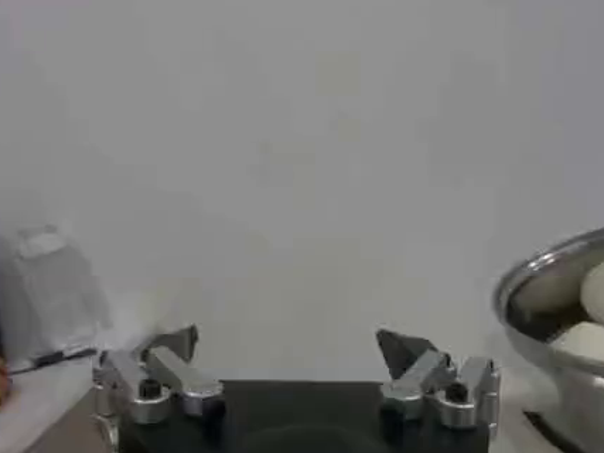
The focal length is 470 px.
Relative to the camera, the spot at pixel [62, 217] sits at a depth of 74.7 cm.
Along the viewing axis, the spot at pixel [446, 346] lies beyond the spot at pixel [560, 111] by 9.7 cm.
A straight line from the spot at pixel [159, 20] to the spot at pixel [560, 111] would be 56.0 cm long.
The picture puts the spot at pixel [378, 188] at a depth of 67.1 cm.
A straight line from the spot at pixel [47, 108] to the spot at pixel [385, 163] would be 53.5 cm long.
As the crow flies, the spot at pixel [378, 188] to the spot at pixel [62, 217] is 51.2 cm.
